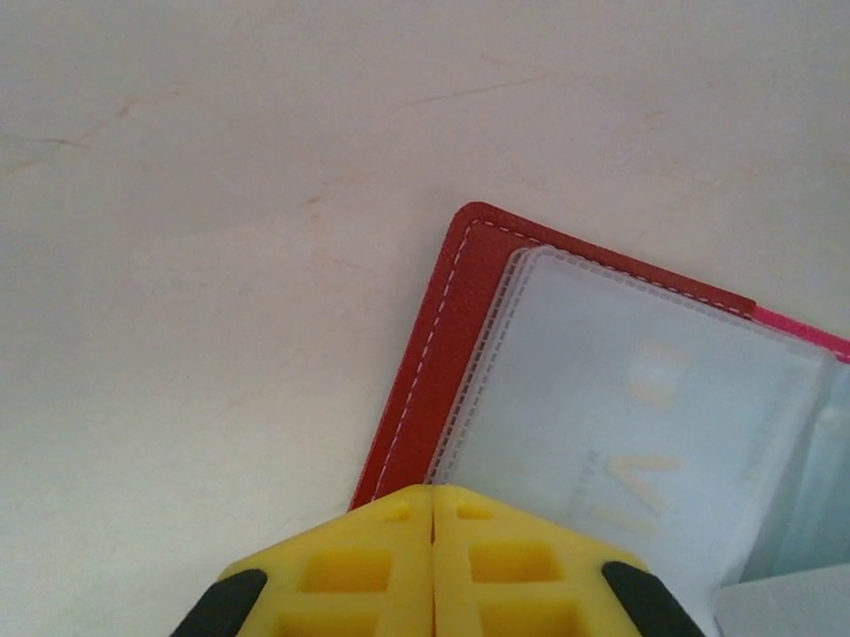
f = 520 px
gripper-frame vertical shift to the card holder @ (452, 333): 28 millimetres up.
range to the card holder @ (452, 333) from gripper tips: 32 millimetres.
